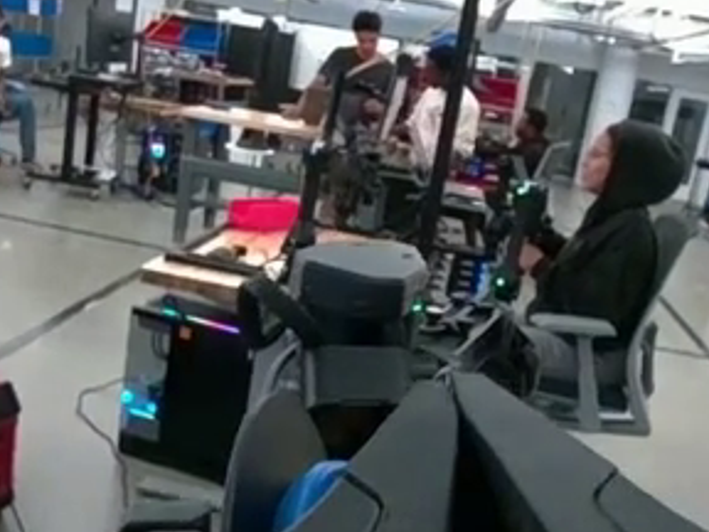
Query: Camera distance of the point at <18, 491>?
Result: 8.1 ft
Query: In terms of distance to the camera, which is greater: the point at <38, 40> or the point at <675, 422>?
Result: the point at <38, 40>
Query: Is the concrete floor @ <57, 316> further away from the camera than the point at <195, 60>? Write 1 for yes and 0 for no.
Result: 0
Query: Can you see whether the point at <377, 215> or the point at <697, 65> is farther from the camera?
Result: the point at <697, 65>
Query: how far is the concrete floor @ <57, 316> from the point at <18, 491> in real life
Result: 5.0 ft
